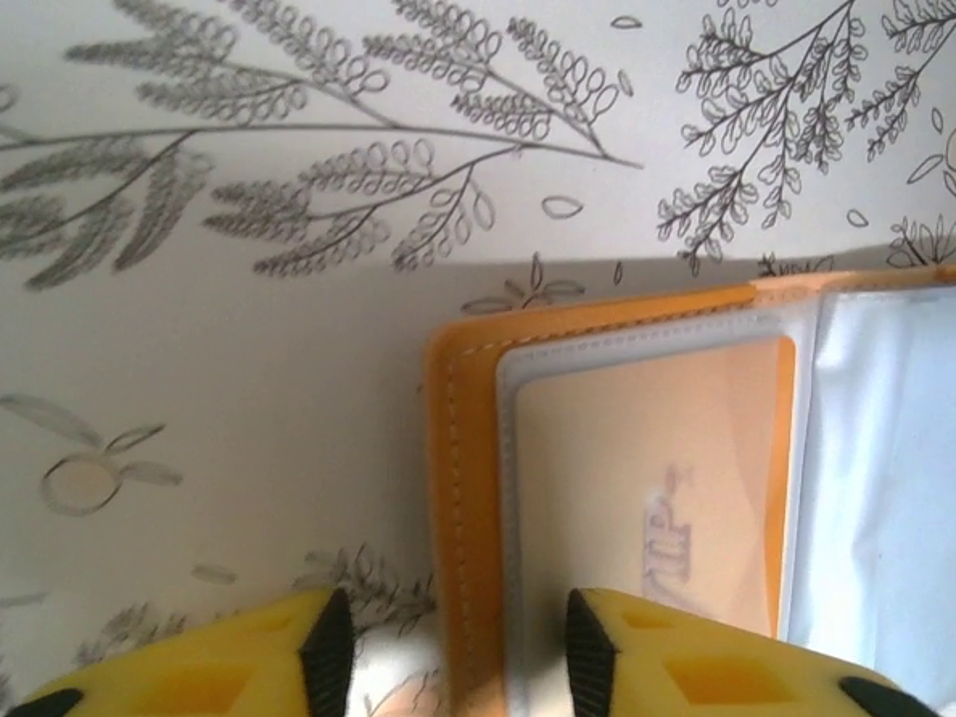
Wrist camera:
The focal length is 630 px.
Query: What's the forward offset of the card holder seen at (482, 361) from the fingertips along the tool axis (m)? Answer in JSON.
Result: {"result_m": 0.010}
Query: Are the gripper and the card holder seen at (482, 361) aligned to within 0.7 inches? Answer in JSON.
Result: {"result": false}
